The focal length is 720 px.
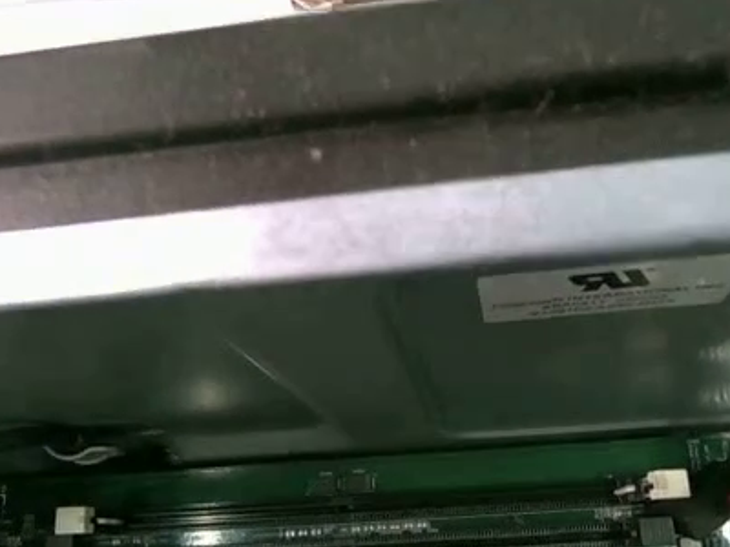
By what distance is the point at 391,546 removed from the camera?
0.579 feet

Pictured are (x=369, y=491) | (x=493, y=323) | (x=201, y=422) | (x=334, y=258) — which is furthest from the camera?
(x=369, y=491)

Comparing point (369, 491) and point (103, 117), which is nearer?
point (103, 117)

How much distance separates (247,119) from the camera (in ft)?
0.156

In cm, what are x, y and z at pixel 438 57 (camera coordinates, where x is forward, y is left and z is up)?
(4.7, -0.5, 1.4)

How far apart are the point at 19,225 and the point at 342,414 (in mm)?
105

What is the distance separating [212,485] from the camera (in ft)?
0.624

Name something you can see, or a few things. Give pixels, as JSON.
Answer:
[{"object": "case wall", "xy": [369, 343]}]

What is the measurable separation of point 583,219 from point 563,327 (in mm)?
56

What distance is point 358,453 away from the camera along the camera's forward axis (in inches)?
7.31

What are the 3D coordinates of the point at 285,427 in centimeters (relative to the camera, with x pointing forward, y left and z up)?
(15.9, 1.8, -3.4)

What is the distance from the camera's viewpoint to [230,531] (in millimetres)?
184

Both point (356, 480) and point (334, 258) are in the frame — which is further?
point (356, 480)

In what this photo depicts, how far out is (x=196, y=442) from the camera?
6.96 inches

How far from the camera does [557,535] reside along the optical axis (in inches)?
6.69

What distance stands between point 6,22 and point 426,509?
241mm

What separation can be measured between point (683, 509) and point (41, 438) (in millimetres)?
145

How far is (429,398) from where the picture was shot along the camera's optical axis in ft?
0.439
